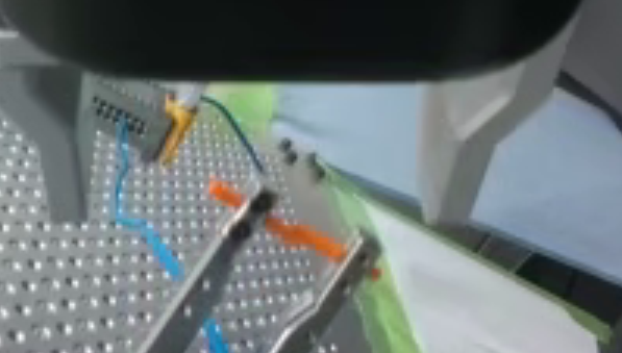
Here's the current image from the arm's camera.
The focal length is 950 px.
depth from camera for the point at <414, 279>
In centimetres, please. Digits only.
74.6
depth from camera for the point at <504, 204>
In centimetres, please. Digits only.
100.3
depth from camera for the point at <282, 210>
In centimetres, please. Digits only.
70.3
